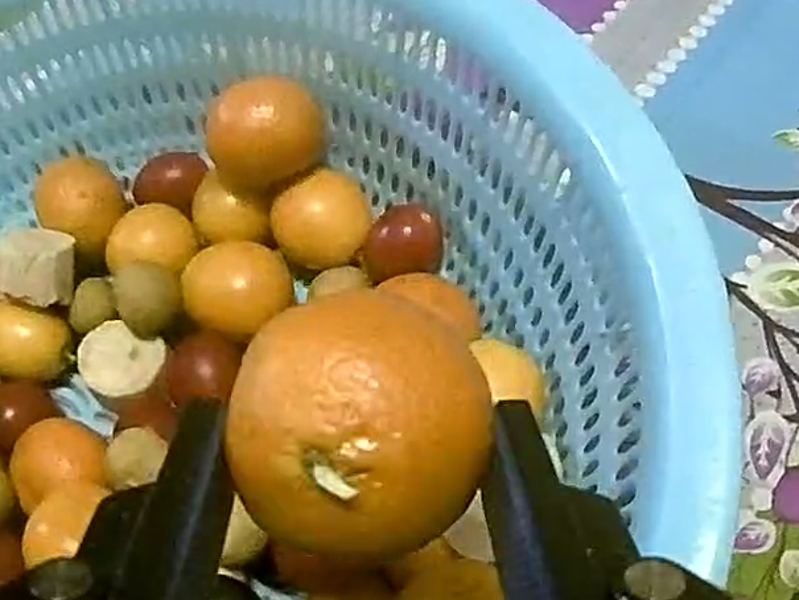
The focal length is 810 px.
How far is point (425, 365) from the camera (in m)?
0.11
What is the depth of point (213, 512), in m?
0.10
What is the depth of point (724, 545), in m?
0.14
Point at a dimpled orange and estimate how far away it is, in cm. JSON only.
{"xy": [359, 426], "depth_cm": 10.5}
